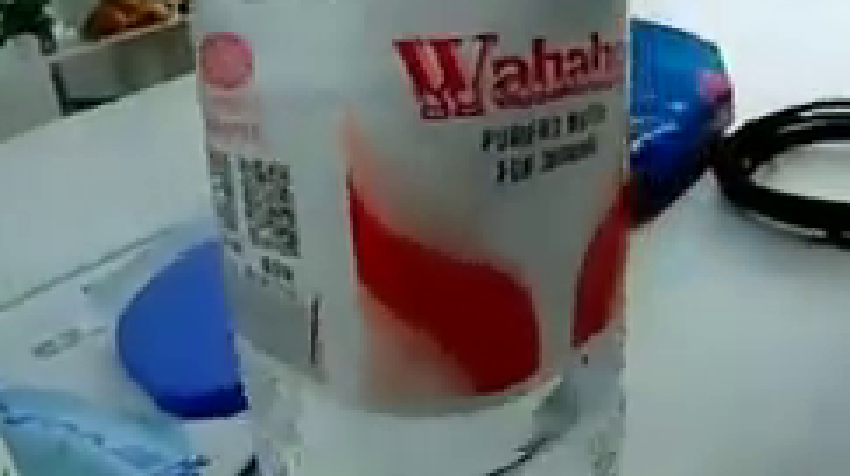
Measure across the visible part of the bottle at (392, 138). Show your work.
True size ≈ 5.4 cm
Edges: (208, 138), (624, 138)
Size in the image = 624 - 208 = 416 px
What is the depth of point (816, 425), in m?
0.17
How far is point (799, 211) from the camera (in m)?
0.26
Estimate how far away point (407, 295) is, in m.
0.09
